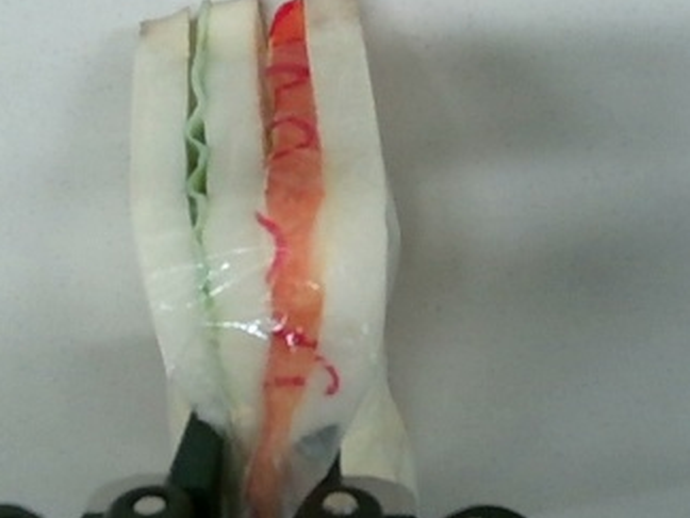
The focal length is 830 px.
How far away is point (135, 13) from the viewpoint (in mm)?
189

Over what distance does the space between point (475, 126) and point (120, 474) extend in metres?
0.138

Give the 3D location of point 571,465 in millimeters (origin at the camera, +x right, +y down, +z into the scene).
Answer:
(63, 57, 237)

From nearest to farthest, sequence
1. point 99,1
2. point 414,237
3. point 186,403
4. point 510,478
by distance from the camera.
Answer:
point 186,403 → point 99,1 → point 414,237 → point 510,478

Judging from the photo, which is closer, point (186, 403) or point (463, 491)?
point (186, 403)

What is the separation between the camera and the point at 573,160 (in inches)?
8.00

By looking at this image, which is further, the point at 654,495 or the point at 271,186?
the point at 654,495

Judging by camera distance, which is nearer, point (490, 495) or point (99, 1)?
point (99, 1)

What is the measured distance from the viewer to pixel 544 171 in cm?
20.4

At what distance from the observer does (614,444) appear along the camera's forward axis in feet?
0.769

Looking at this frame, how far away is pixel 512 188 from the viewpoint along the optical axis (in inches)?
8.10

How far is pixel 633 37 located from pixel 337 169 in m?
0.087

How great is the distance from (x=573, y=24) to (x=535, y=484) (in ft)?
0.418

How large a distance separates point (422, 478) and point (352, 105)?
122mm

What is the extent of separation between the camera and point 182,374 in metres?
0.142

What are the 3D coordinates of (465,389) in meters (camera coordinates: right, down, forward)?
(0.032, 0.034, 0.227)

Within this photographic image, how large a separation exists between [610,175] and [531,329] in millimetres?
45

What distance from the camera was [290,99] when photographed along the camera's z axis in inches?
6.33

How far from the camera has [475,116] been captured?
7.82 inches

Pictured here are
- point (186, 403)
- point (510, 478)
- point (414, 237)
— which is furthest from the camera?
point (510, 478)

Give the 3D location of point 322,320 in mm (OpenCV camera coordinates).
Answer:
(-4, 10, 142)

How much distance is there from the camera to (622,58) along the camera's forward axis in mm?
193
